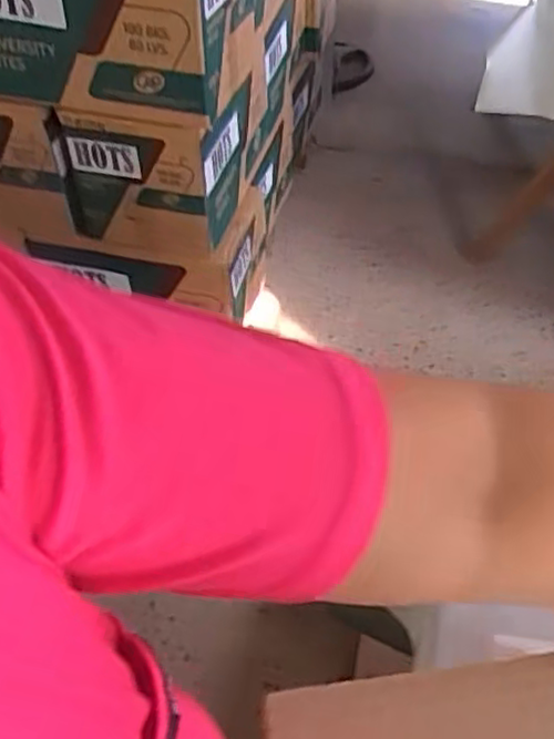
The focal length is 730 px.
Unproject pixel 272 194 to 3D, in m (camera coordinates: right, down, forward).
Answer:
(-0.009, -0.447, 1.849)

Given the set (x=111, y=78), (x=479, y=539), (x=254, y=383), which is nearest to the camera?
(x=254, y=383)

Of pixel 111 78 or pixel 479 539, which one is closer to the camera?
pixel 479 539

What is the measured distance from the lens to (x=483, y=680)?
32.9 cm

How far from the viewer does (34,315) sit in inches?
8.64

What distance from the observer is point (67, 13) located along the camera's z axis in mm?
1131

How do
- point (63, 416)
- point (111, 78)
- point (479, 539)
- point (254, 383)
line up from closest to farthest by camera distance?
point (63, 416) → point (254, 383) → point (479, 539) → point (111, 78)

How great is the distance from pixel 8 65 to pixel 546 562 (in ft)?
4.031

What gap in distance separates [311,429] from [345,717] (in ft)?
0.526

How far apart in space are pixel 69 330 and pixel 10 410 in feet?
0.095

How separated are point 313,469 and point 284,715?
0.152 meters

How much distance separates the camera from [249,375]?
0.806 ft

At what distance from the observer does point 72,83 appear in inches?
47.94

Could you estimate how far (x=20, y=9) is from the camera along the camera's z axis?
1.141 metres

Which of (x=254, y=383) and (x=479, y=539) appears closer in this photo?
(x=254, y=383)

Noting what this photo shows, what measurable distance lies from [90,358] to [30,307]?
2.2 cm

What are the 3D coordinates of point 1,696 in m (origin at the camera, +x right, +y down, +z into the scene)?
(-0.075, 0.090, 0.215)

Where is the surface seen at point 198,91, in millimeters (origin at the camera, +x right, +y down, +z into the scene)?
(-122, -443, 1160)

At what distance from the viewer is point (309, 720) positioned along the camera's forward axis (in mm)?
330

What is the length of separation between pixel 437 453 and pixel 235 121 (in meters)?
1.233

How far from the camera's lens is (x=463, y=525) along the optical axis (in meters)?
0.282

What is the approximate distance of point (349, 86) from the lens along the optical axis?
8.792ft
